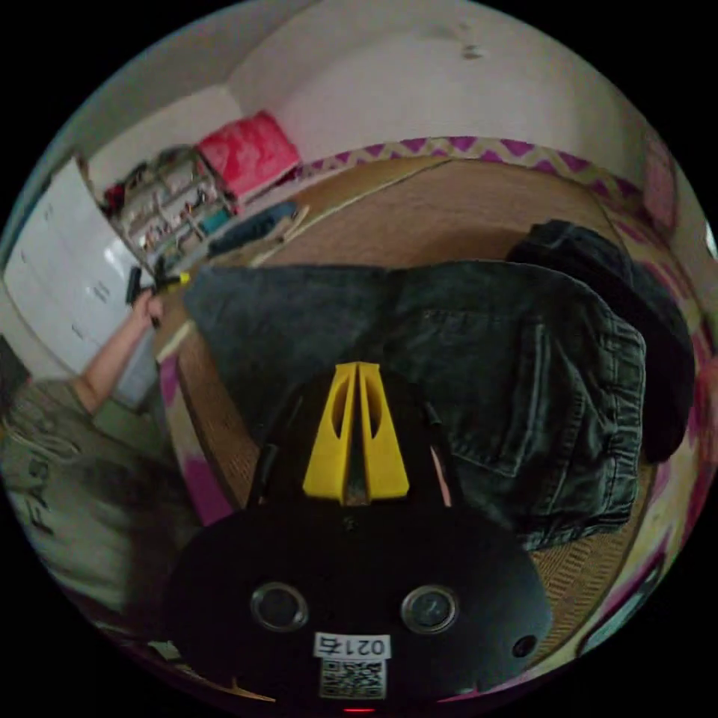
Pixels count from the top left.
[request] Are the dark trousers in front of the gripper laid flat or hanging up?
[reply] They are laid flat.
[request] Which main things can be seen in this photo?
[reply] In view are a black and yellow gripper, dark trousers, a woven mat, a white cabinet, a shelf of small items, a pink cloth item and a person's arm.
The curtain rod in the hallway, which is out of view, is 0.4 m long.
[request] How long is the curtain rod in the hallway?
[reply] 0.4 m
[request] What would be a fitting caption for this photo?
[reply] A gripper with yellow jaws hovers over dark trousers laid out on a woven mat in a bedroom.
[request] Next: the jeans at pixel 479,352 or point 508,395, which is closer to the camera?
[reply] point 508,395
